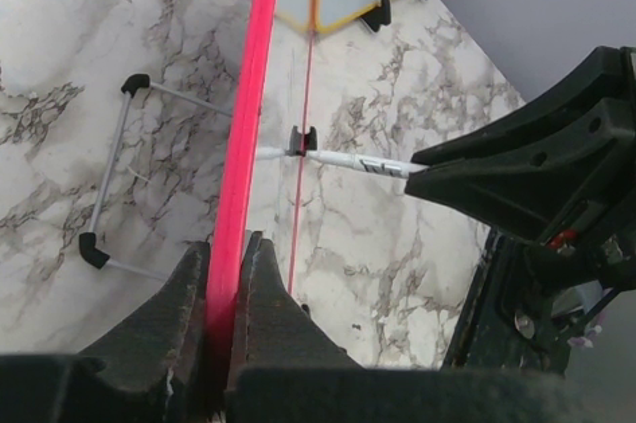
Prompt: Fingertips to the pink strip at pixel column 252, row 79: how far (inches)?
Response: 1.8 inches

